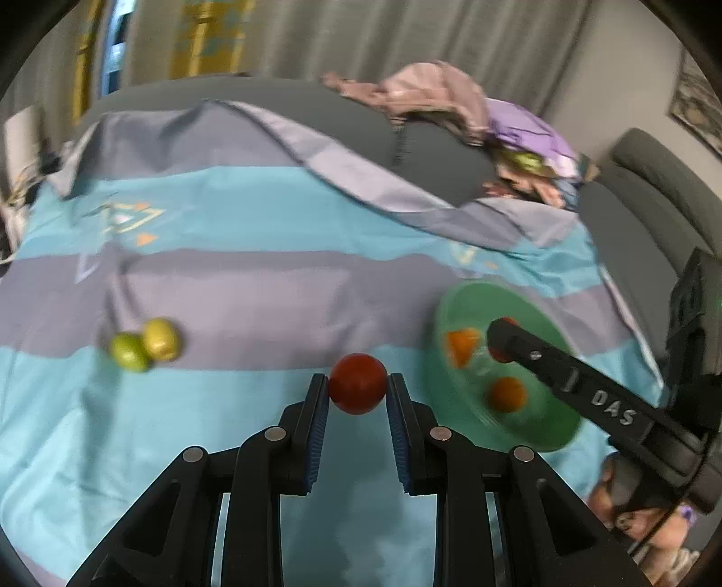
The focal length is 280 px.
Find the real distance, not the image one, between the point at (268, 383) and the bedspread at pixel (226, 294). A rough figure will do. 10 centimeters
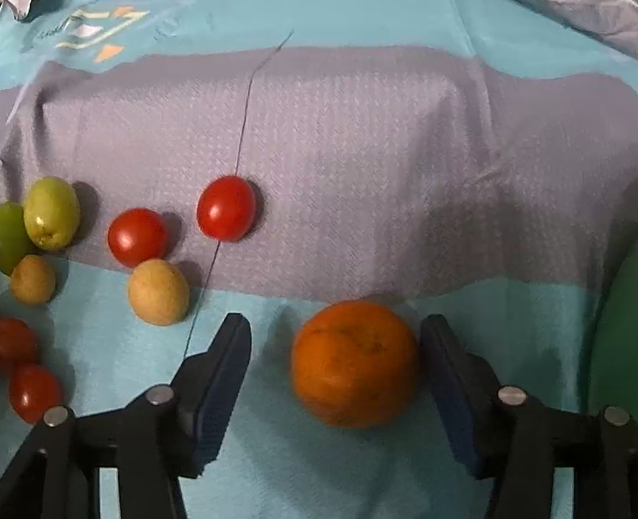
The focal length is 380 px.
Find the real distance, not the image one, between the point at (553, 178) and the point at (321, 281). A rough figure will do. 11 centimeters
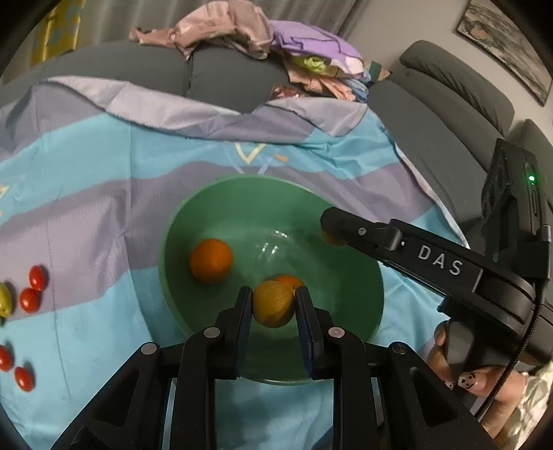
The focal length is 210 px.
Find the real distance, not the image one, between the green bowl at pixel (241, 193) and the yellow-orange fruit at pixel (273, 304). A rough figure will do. 15 centimeters
